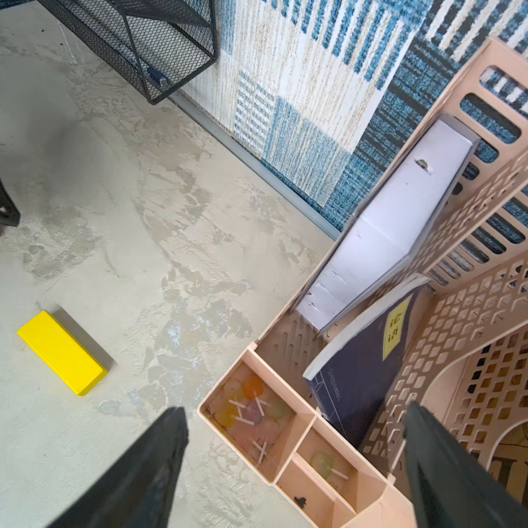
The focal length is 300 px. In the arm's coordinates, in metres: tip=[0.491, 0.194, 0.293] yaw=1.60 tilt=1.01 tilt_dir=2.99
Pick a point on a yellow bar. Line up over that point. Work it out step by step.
Yellow bar: at (44, 334)
Where the gripper would land: (235, 439)
Gap right in the image: about -0.200 m
Gap up in the image: about 0.087 m
Image right, in the arm's axes = (cos(yaw), sin(yaw)) = (cos(1.60), sin(1.60)) = (-0.029, 1.000)
Image up, in the arm's axes = (-sin(yaw), cos(yaw)) = (-1.000, -0.029)
Move = gap right * image right + gap up * image up = -0.200 * (-0.029, 1.000) + 0.087 * (-1.000, -0.029) = (-0.081, -0.203) m
Goal = tip + move = (0.491, 0.194) + (-0.081, -0.203) = (0.410, -0.009) m
Distance to move = sqrt((-0.081)^2 + (-0.203)^2) = 0.219 m
Lined up before the move (within 0.02 m)? 0.219 >= 0.02, so no
